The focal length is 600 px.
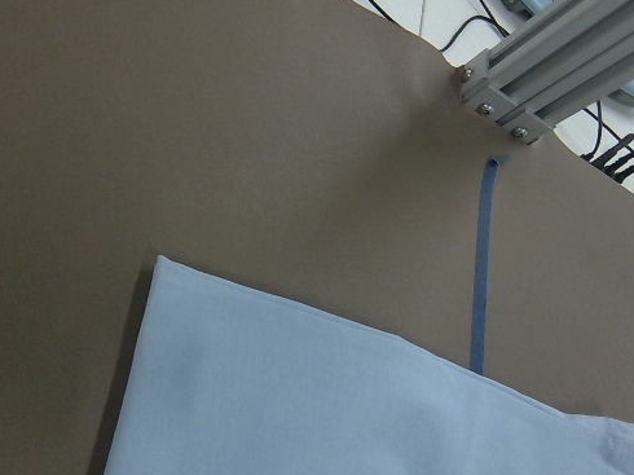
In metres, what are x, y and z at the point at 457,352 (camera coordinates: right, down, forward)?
(0.077, 0.063, 0.329)

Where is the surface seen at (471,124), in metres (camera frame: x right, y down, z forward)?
(0.102, -0.074, 0.405)

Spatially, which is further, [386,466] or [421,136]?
[421,136]

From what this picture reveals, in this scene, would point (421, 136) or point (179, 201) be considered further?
point (421, 136)

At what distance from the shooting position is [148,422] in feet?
0.742

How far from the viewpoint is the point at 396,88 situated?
0.379 m

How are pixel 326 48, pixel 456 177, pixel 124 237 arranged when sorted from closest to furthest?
1. pixel 124 237
2. pixel 326 48
3. pixel 456 177

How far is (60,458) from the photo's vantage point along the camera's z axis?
0.206 m

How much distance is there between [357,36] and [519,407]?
9.42 inches

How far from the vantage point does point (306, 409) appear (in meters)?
0.266

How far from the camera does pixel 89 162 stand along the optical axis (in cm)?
25.2

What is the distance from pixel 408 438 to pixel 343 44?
0.228 metres

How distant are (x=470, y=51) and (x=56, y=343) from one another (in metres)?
0.538

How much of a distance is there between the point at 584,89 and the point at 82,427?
0.339 meters

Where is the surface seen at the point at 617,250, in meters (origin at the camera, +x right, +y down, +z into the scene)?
(0.224, 0.010, 0.455)

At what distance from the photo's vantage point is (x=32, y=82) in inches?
9.91

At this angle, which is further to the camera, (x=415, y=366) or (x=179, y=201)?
(x=415, y=366)

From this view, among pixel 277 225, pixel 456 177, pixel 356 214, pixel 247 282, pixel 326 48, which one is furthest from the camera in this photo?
pixel 456 177

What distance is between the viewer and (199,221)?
0.889ft

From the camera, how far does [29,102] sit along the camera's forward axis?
0.247 m

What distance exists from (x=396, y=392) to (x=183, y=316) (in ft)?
0.377

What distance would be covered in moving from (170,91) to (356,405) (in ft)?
0.568

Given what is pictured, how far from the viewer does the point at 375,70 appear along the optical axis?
0.375 metres
